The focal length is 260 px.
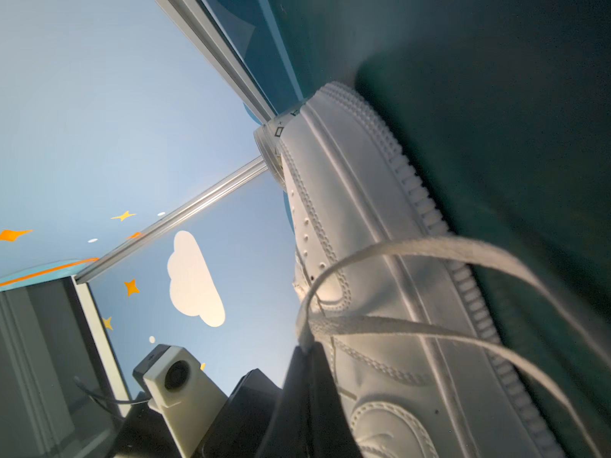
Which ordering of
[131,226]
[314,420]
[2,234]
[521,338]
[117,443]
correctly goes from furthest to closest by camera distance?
[131,226], [2,234], [117,443], [521,338], [314,420]

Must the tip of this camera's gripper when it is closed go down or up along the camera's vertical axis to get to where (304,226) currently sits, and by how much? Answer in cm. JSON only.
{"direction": "up", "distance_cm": 4.5}

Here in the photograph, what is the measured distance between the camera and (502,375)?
0.110 meters

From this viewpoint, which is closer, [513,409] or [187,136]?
[513,409]

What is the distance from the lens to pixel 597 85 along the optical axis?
33 millimetres

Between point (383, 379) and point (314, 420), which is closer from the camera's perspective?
point (314, 420)

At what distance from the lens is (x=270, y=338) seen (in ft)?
2.658

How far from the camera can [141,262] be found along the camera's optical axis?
34.53 inches

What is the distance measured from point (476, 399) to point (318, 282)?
3.01 inches

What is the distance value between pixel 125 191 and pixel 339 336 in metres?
0.622

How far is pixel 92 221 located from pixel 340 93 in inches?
28.01

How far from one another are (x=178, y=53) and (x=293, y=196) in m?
0.339

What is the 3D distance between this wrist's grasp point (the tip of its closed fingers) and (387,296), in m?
0.039

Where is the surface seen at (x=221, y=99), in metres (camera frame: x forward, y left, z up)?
(0.455, 0.154, 0.224)

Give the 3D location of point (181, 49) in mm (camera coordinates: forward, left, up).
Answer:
(327, 166, 227)

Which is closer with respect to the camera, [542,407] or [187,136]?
[542,407]

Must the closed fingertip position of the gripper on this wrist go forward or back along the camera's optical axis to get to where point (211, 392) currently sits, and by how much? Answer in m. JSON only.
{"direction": "forward", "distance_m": 0.138}

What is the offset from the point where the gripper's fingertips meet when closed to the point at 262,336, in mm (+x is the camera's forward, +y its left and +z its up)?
(716, 129, -263)

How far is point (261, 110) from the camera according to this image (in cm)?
43.6

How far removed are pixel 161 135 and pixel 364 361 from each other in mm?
500

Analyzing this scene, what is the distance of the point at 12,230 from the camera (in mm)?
475

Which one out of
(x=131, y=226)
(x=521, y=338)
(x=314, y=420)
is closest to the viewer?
(x=314, y=420)

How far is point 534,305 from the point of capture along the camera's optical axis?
76 millimetres

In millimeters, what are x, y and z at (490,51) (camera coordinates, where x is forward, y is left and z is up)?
(45, -34, 30)

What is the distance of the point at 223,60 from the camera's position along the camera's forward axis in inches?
12.04

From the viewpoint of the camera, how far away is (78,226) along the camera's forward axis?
586 mm

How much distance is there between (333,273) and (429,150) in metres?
0.057
